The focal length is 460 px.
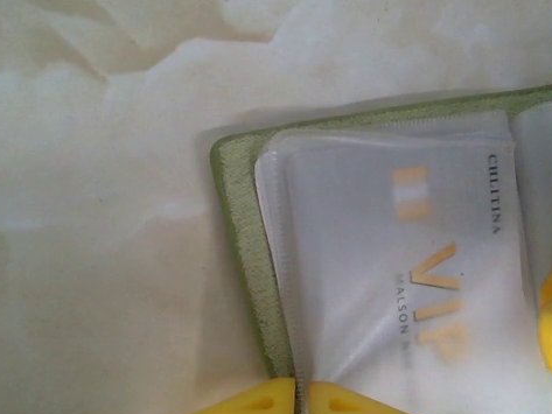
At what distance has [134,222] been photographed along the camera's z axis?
0.293ft

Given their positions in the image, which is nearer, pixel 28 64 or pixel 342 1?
pixel 28 64

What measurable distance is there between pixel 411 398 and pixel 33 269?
0.264 feet

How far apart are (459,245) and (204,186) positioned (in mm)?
57

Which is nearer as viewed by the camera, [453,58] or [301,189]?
[301,189]

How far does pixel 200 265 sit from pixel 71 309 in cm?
2.5

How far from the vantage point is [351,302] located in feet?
0.307

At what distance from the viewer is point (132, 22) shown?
91mm

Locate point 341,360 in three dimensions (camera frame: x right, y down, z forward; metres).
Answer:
(0.014, 0.032, 0.093)

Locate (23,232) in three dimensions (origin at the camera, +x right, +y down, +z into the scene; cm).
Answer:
(-4.5, 0.5, 8.3)

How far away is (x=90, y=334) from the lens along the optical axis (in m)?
0.086

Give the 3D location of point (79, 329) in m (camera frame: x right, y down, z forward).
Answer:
(-0.036, 0.023, 0.085)

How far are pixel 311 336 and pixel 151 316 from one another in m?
0.032

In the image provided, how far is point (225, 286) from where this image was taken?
0.309ft

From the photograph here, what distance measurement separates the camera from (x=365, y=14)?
0.352 ft

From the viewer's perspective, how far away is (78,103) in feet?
0.286

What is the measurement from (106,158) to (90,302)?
0.027m

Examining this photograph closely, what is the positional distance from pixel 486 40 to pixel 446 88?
19 mm

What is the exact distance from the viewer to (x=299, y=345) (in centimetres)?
9.1

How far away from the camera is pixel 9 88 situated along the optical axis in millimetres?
84
